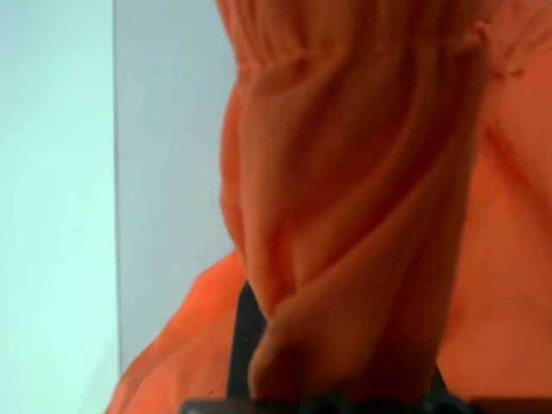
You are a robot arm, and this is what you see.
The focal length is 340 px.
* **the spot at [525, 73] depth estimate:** 18 cm.
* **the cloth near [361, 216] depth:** 6 cm.
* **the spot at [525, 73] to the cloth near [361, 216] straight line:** 18 cm.
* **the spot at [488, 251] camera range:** 16 cm.
